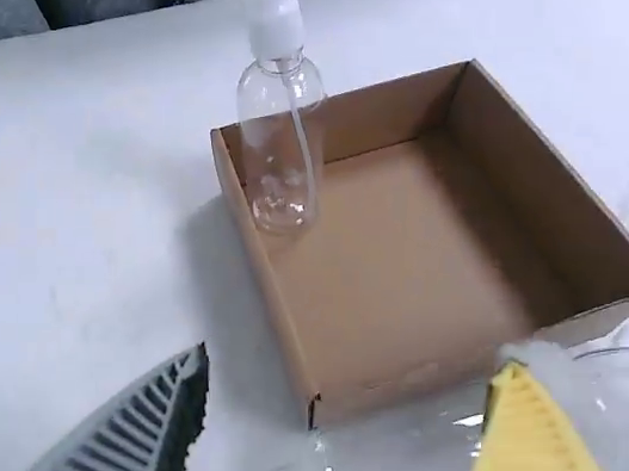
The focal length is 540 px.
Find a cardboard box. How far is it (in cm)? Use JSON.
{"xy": [460, 240], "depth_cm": 29.5}
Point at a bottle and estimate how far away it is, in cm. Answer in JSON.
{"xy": [279, 92], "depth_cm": 24.7}
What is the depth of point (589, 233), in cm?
25.1
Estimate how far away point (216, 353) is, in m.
0.274
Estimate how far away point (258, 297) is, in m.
0.289
